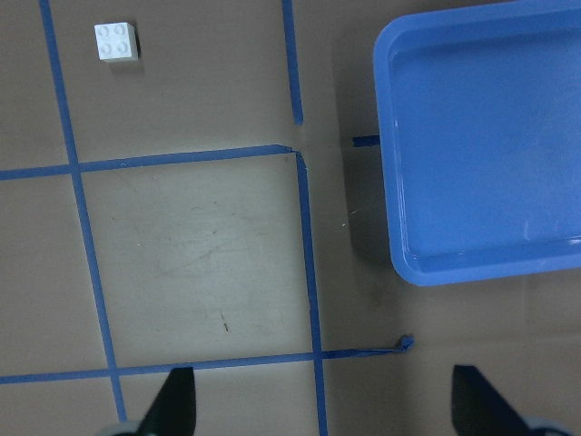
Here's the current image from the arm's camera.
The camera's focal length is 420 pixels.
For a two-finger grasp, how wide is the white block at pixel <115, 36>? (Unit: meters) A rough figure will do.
around 0.04 meters

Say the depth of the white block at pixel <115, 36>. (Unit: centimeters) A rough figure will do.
around 41 centimeters

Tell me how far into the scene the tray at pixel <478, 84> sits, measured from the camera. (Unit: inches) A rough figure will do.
around 17 inches

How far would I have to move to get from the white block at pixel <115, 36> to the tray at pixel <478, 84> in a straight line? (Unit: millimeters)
around 364 millimeters

